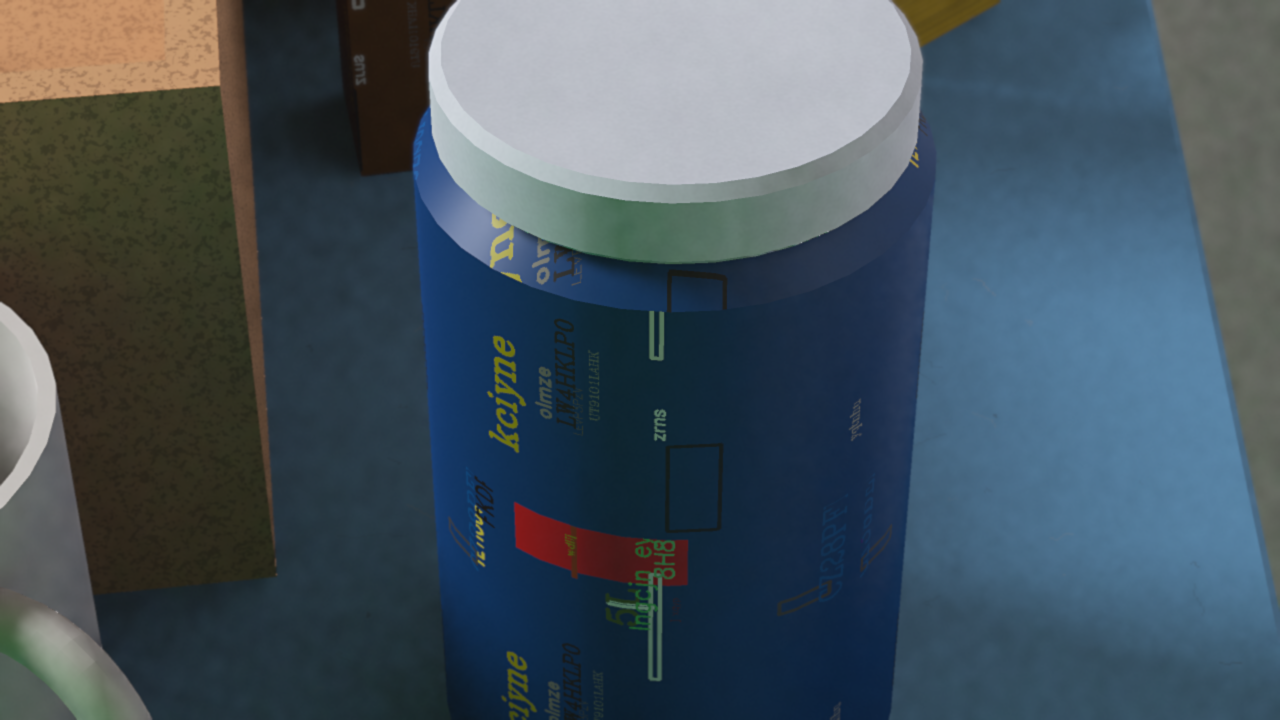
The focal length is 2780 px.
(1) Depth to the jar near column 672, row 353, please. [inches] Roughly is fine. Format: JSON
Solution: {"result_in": 17}
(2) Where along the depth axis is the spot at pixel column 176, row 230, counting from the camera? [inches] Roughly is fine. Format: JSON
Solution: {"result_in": 20}
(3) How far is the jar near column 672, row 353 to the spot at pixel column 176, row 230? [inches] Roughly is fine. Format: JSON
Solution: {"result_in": 5}
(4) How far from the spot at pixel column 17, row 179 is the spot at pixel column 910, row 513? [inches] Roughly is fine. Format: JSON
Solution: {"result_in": 8}
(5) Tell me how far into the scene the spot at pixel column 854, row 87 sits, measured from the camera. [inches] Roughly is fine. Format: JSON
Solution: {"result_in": 17}
